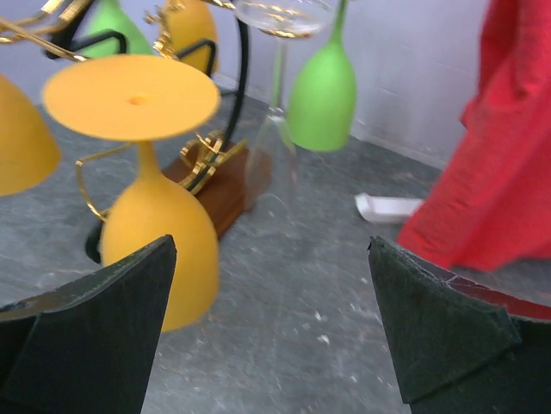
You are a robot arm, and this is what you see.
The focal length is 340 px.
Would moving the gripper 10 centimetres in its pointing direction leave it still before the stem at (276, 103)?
Yes.

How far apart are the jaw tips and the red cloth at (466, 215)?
9.8 inches.

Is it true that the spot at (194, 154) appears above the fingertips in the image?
Yes.

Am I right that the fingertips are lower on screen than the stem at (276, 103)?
Yes.

